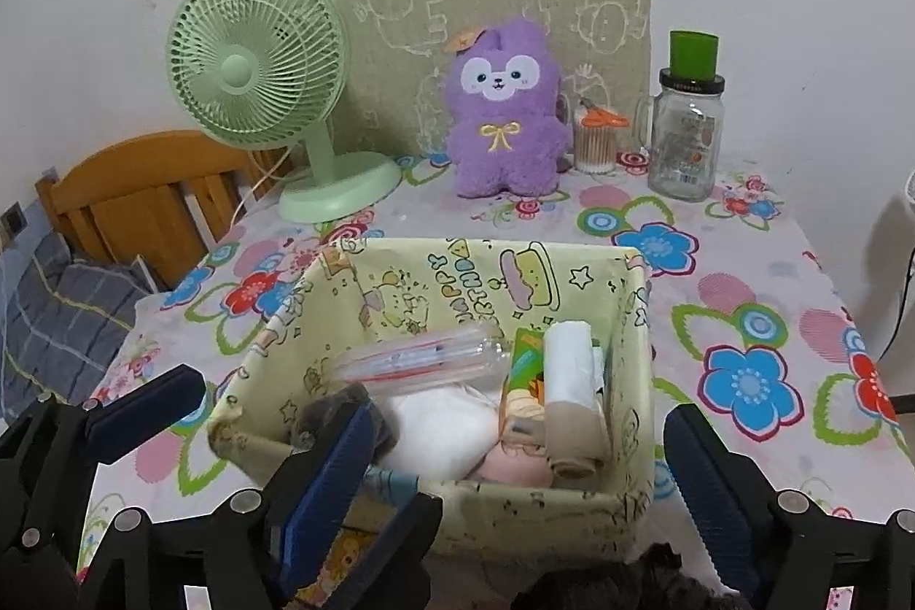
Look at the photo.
**Not the length, the width: how wide is the purple plush at (504, 113)? A rough figure will do.**
roughly 124 millimetres

**Which object lies further away from the lens, the white roll at (569, 361) or the green desk fan at (259, 62)?**
The green desk fan sits farther back.

